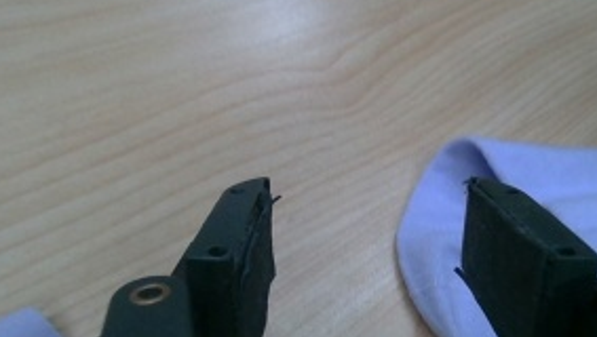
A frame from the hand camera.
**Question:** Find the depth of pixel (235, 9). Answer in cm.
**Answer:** 23.7 centimetres.

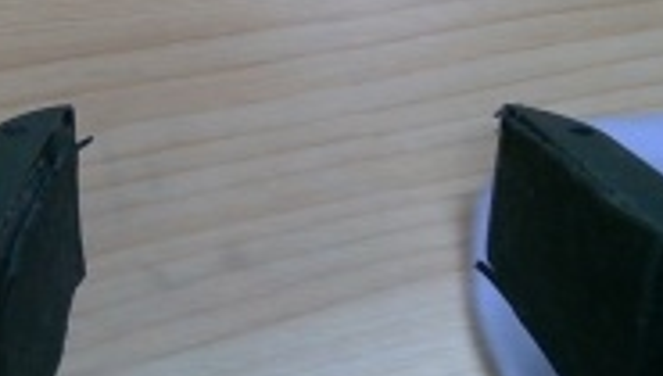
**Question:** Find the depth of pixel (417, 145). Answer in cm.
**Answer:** 18.9 centimetres.

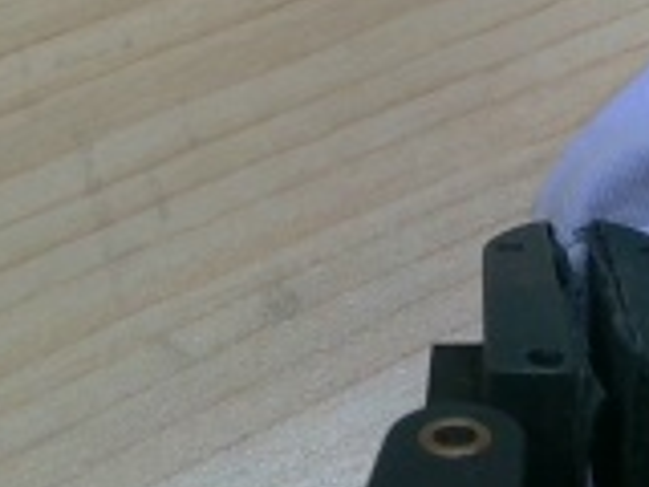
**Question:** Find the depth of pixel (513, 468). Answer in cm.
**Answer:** 6.5 centimetres.

